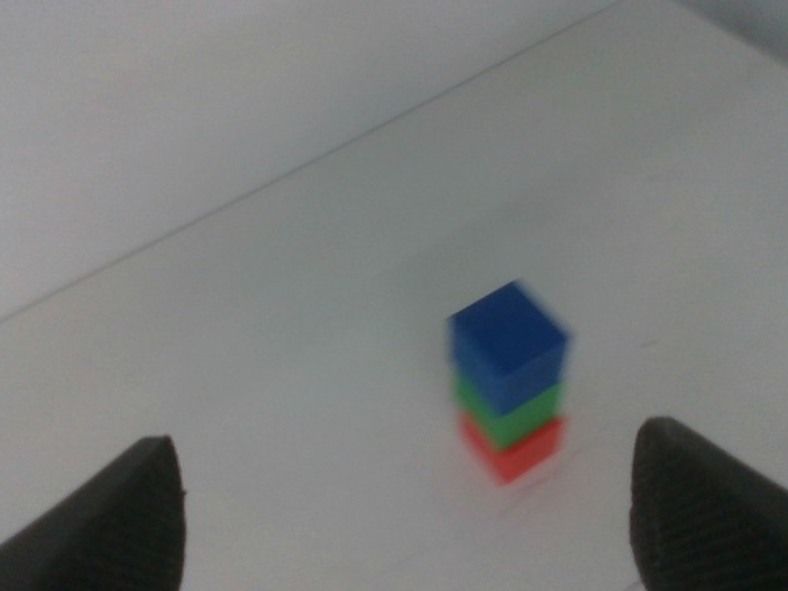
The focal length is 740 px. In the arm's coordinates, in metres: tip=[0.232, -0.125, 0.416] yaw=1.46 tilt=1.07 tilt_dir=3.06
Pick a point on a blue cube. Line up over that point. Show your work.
Blue cube: pixel (508, 339)
Where the gripper would land: below the picture
Offset right in the picture ≈ 0.044 m
Offset up in the picture ≈ 0.193 m
Picture right, in the arm's axes = (cos(yaw), sin(yaw)) = (cos(1.46), sin(1.46)) = (0.111, 0.994)
Picture up, in the arm's axes = (-sin(yaw), cos(yaw)) = (-0.994, 0.111)
Move = offset right · picture right + offset up · picture up = 0.044 · (0.111, 0.994) + 0.193 · (-0.994, 0.111) = (-0.187, 0.065) m
Goal = tip + move = (0.232, -0.125) + (-0.187, 0.065) = (0.045, -0.060) m
Length of the move = √((-0.187)² + 0.065²) = 0.198 m
Lined up to begin with (within 0.02 m)? 0.198 ≥ 0.02, so no
